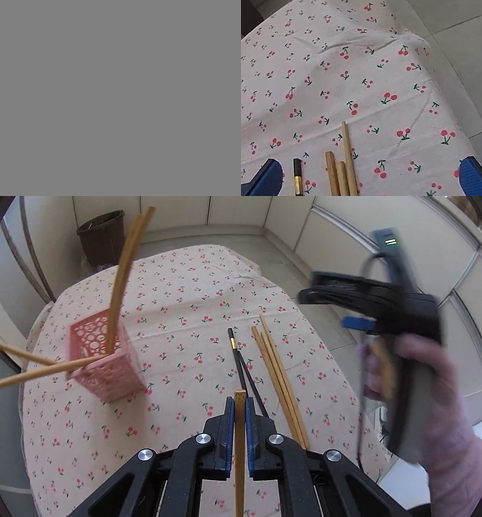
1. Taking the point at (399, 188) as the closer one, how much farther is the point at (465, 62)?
Around 0.315 m.
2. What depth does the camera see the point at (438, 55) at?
Around 0.546 m.
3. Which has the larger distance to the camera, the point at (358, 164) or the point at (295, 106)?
The point at (295, 106).
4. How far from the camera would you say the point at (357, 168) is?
Around 0.217 m.
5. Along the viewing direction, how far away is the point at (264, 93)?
Around 0.303 m.
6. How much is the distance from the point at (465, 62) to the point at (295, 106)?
Around 0.425 m.
